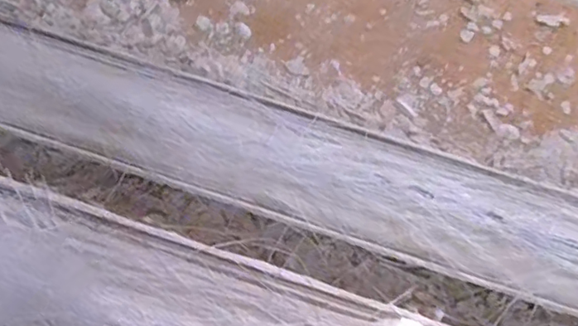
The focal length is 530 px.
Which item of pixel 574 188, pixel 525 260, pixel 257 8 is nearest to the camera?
pixel 525 260

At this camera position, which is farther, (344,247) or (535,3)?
(535,3)

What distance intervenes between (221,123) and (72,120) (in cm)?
16.7

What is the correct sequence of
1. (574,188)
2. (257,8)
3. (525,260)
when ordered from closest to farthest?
(525,260) → (574,188) → (257,8)

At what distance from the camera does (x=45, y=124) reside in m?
0.608

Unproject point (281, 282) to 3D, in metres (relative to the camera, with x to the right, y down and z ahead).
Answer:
(-0.008, 0.124, 0.561)

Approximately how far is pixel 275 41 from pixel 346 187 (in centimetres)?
22.9

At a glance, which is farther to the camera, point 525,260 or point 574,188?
point 574,188

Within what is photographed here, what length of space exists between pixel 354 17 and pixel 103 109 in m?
0.341

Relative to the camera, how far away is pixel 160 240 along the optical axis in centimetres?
56.9

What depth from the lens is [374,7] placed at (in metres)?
0.714

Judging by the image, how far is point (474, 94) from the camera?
68.2 cm

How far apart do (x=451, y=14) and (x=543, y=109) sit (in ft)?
0.568

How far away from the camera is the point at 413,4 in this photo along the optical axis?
0.716 m

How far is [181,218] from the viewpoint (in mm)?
620

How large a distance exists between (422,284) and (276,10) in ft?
1.287

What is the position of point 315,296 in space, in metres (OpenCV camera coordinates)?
(0.027, 0.138, 0.558)

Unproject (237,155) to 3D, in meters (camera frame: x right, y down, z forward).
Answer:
(-0.058, -0.008, 0.597)

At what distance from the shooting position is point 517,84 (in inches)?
27.00

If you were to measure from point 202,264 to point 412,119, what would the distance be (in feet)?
1.027

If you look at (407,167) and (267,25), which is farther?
(267,25)

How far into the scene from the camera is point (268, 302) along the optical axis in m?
0.554

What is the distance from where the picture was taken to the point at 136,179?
1.988ft
